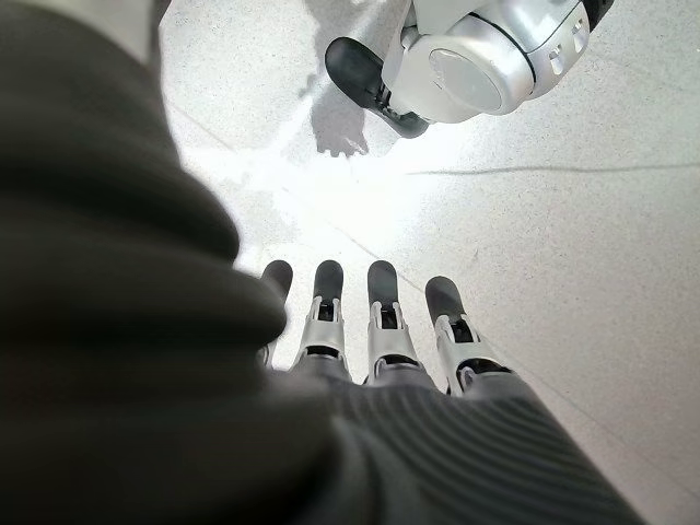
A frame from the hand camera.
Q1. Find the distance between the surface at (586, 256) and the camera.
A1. 53.5 cm

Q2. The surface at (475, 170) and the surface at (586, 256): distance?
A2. 23.6 cm

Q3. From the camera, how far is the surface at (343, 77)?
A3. 47.5 cm

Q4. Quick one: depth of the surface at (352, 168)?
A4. 53.8 cm

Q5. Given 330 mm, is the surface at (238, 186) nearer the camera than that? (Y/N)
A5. N

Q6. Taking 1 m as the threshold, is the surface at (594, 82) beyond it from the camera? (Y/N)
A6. N

